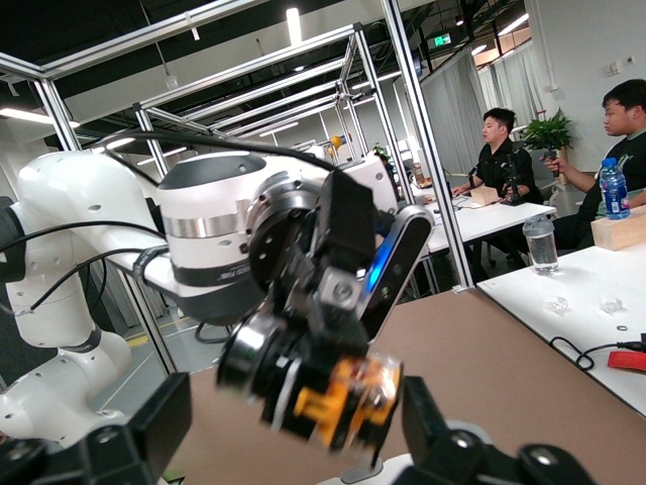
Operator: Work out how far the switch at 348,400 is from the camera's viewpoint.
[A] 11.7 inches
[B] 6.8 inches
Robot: [B]
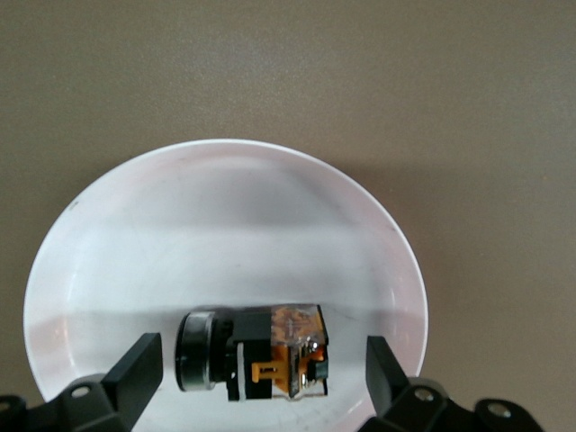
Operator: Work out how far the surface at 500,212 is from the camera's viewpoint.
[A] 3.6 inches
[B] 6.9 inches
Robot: [B]
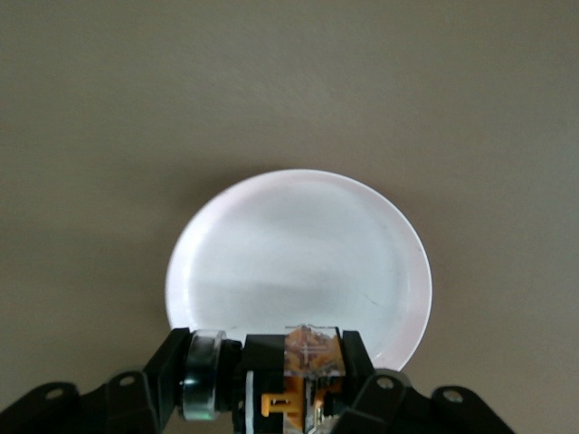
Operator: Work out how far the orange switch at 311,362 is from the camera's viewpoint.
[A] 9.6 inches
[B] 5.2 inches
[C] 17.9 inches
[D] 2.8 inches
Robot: [B]
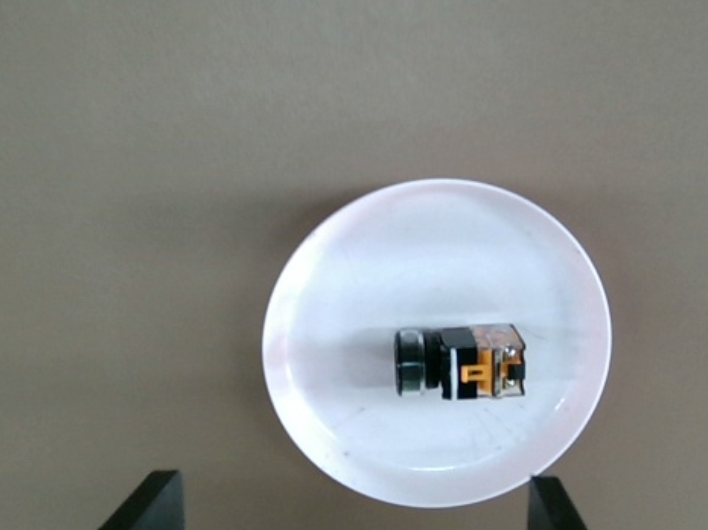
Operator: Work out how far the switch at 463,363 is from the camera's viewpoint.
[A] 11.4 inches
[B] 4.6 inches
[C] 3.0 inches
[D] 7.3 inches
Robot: [A]
